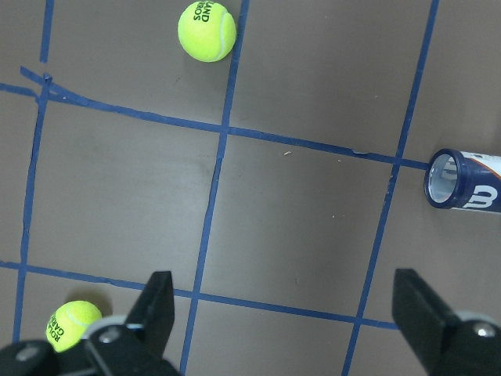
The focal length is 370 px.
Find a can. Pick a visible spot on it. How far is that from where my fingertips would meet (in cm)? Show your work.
Where the fingertips would meet: at (283, 275), depth ≈ 15.9 cm
Can: at (462, 179), depth ≈ 43.4 cm
Ahead = object depth - fingertip depth = 43.4 - 15.9 = 27.5 cm
Right of the fingertips ≈ 23.2 cm
Down from the fingertips ≈ -4.7 cm
Total distance = √(ahead² + right² + down²) = √(27.5² + 23.2² + (-4.7)²) = 36.3 cm
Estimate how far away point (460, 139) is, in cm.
50.0
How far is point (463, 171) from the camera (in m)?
0.43
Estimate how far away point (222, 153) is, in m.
0.49
